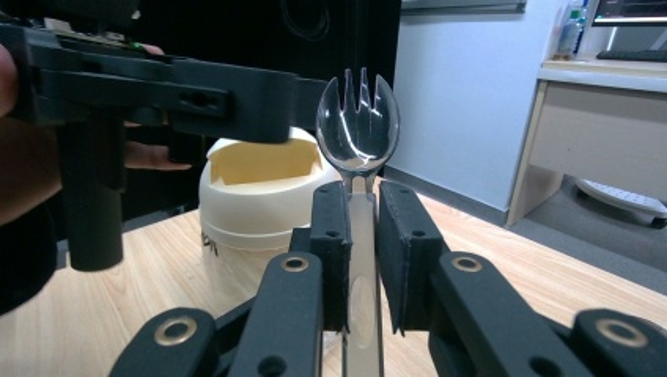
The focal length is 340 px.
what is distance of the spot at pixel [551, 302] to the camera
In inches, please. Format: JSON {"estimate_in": 15.0}
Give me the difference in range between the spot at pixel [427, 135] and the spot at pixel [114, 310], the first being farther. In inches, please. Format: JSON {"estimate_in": 56.3}
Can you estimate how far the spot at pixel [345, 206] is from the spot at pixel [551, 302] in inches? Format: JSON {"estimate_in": 15.7}
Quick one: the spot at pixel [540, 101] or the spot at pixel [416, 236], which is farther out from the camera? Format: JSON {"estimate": "spot at pixel [540, 101]"}
